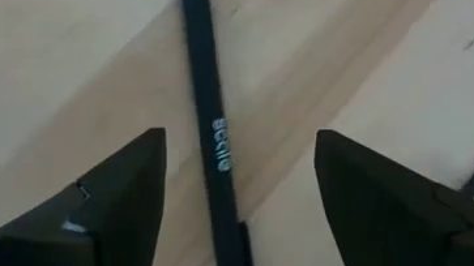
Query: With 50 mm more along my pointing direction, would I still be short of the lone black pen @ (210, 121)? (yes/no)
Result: no
